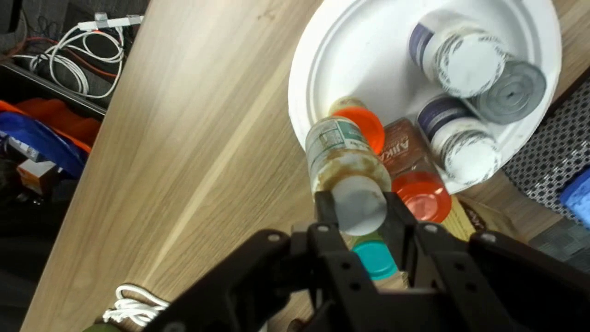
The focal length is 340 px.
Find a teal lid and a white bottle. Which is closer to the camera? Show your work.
Teal lid: pixel (371, 250), depth ~ 33.7 cm
White bottle: pixel (457, 53), depth ~ 20.6 cm
Compare the depths: 20.6 < 33.7
Closer: white bottle
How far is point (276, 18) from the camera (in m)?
0.28
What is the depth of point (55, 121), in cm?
128.0
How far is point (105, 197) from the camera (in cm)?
40.2
